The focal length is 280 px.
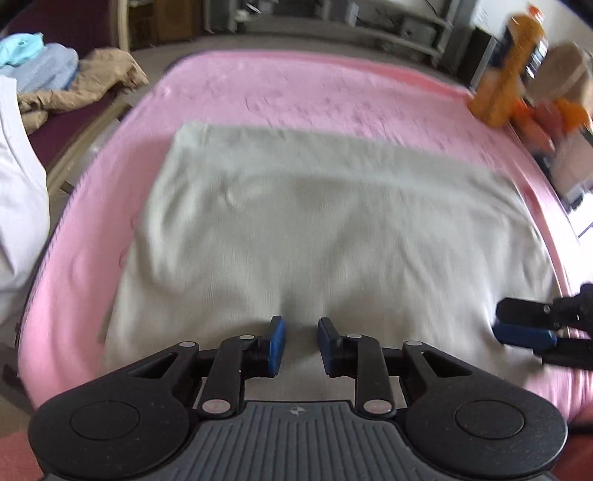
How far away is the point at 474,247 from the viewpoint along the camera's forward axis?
21.3cm

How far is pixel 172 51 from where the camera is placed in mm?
1350

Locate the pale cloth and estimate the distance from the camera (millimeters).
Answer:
(315, 229), 193 millimeters

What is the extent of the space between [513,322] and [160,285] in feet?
0.808

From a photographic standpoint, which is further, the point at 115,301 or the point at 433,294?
the point at 433,294

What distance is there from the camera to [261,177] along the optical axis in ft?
0.699

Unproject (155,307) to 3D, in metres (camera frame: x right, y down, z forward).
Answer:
(-0.089, 0.030, 0.153)

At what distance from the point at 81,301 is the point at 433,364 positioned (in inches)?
8.55

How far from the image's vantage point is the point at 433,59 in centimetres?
157.3

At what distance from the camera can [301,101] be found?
1.019 ft

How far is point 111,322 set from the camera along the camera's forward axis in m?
0.142

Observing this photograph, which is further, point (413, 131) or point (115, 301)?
point (413, 131)

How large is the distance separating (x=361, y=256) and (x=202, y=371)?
0.434ft

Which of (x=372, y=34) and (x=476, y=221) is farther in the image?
(x=372, y=34)

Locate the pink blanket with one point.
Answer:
(297, 96)

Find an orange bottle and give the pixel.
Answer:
[508, 81]

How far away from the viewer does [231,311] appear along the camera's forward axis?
0.518ft

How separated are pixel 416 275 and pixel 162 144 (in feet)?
0.881

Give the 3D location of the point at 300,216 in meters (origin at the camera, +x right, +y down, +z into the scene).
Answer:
(0.001, -0.031, 0.197)

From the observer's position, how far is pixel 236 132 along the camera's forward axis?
249 millimetres
